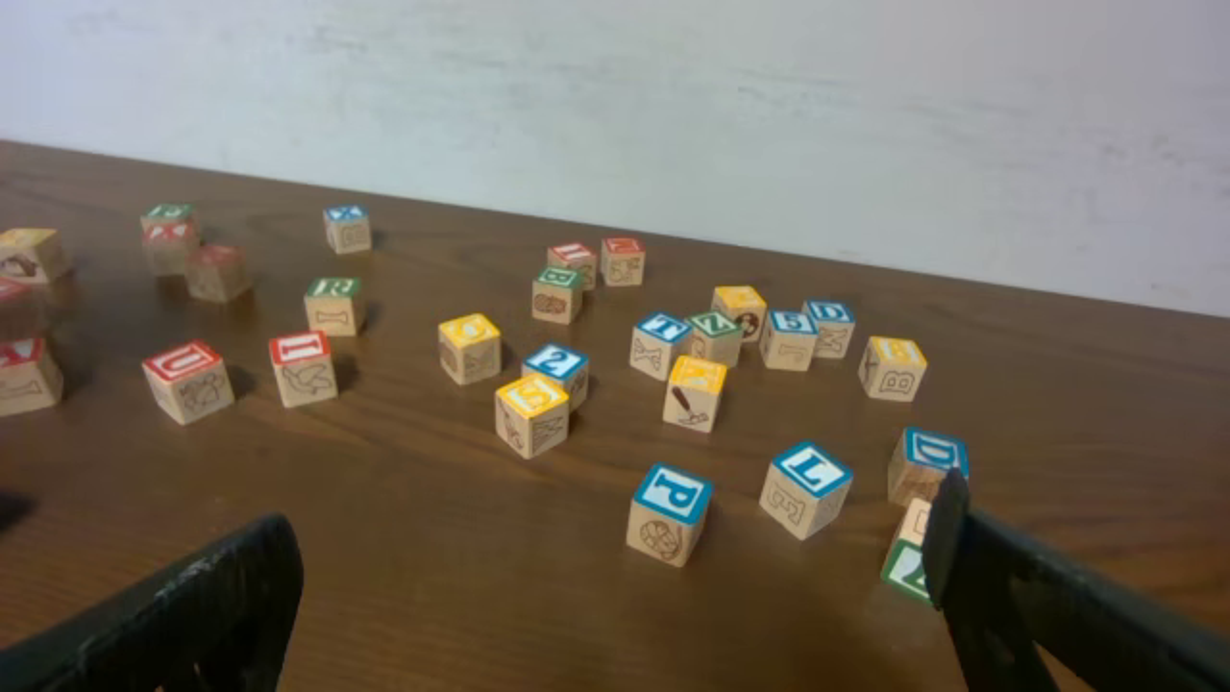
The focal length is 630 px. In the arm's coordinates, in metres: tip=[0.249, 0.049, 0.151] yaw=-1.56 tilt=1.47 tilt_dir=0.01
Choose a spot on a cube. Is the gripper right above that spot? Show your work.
Cube: pixel (673, 496)
Going straight down, the gripper lands: below the picture
Error right in the picture: about 0.036 m
Error up in the picture: about 0.149 m
Picture right, in the arm's axes = (cos(yaw), sin(yaw)) = (cos(-1.56), sin(-1.56)) = (0.011, -1.000)
Picture up, in the arm's axes = (-sin(yaw), cos(yaw)) = (1.000, 0.011)
Move = error right * picture right + error up * picture up = 0.036 * (0.011, -1.000) + 0.149 * (1.000, 0.011) = (0.149, -0.034) m
New position = tip + move = (0.249, 0.049) + (0.149, -0.034) = (0.398, 0.015) m
Length of the move = sqrt(0.149^2 + (-0.034)^2) = 0.153 m
Lined up (within 0.02 m)? 0.153 >= 0.02, so no
